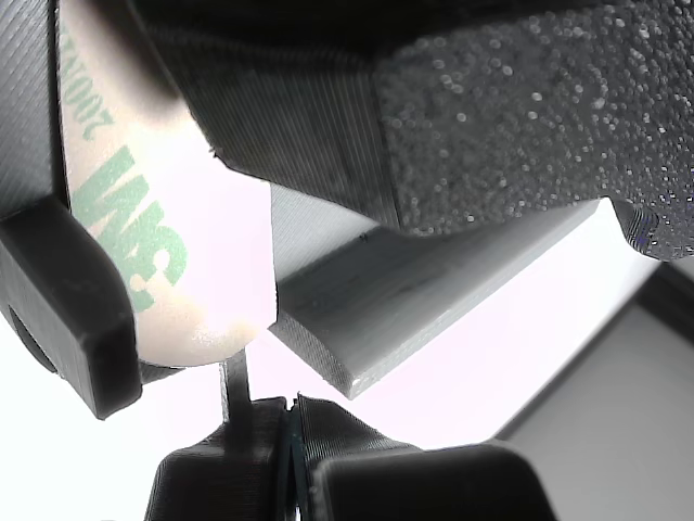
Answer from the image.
For this image, determine the depth of the surface at (71, 140).
Options: 2.0 inches | 2.9 inches
2.9 inches
how far away is the surface at (118, 361) from the camera in this shot
Options: 5.6 inches | 2.7 inches
2.7 inches
What distance is the surface at (504, 161) from the camera at?
Options: 2.5 inches | 5.3 inches
2.5 inches
Let me know the depth of the surface at (601, 485).
Options: 31.9 inches | 121.5 inches | 62.3 inches | 16.4 inches
31.9 inches
How far from the camera would you say the surface at (356, 189) is?
Options: 2.7 inches | 5.4 inches
2.7 inches
